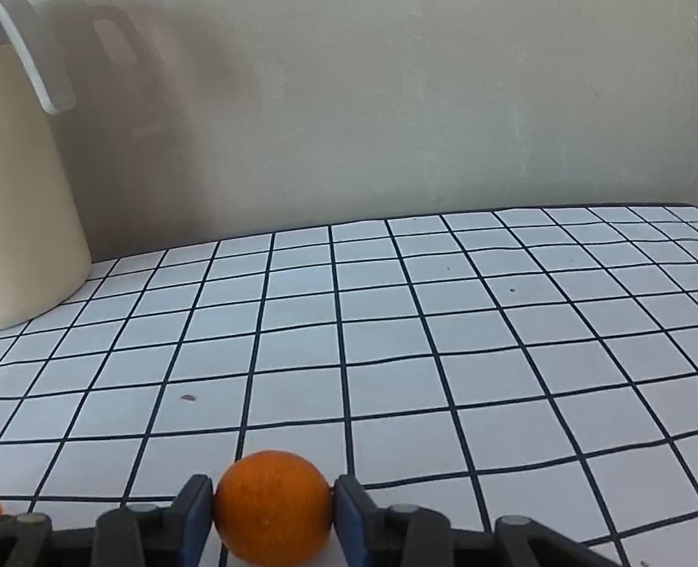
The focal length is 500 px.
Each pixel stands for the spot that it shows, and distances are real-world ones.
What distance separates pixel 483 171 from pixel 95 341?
34.8 cm

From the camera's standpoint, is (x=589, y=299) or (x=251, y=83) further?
(x=251, y=83)

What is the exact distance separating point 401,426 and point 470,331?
8.1cm

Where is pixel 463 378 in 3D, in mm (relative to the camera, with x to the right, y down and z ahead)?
(55, 43, 236)

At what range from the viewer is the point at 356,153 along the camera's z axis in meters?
0.43

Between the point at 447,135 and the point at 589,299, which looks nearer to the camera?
the point at 589,299

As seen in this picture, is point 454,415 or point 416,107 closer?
point 454,415

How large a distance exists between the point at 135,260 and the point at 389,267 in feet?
0.72

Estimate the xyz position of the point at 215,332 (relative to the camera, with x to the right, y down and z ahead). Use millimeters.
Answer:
(-78, 28, 293)

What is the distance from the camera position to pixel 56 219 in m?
0.34

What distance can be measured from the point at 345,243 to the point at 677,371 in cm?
25.4

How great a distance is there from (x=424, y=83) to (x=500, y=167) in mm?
101

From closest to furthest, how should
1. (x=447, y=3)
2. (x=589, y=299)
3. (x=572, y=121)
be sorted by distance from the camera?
1. (x=589, y=299)
2. (x=447, y=3)
3. (x=572, y=121)

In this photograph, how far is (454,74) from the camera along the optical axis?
410 mm

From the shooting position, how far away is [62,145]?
40.6 cm

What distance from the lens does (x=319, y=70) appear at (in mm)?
404

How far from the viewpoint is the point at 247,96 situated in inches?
16.07

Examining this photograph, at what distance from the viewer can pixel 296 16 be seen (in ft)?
1.26

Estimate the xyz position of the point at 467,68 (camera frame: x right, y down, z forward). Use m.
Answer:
(0.106, -0.187, 0.408)

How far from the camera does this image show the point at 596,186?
45.3cm

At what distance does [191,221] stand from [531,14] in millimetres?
362

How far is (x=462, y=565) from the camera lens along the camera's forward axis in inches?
3.24

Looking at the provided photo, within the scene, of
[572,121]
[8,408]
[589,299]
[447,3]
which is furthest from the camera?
[572,121]
